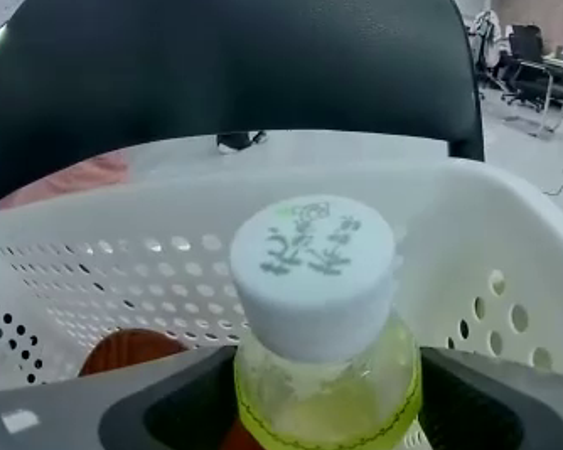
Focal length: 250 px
<question>Of the spot at (262, 63) and the spot at (552, 132), which has the smaller depth?</question>
<answer>the spot at (262, 63)</answer>
<question>The spot at (290, 112) is less than 30 cm from camera, true? (yes/no)</question>
<answer>yes</answer>
<question>Order the spot at (169, 228) and the spot at (538, 107) by distance to the camera: which is closest?</question>
<answer>the spot at (169, 228)</answer>
<question>Which would the camera see as farther away: the spot at (302, 177) or the spot at (324, 54)?</question>
<answer>the spot at (324, 54)</answer>
<question>From the spot at (290, 112), how far is the spot at (324, 54)?</question>
<answer>3.8 cm</answer>
<question>what is distance between the spot at (169, 228) and the spot at (262, 63)</question>
<answer>10.3 cm</answer>
<question>Between the spot at (552, 132) and the spot at (302, 177), what's the distance?</question>
<answer>313.9 cm</answer>
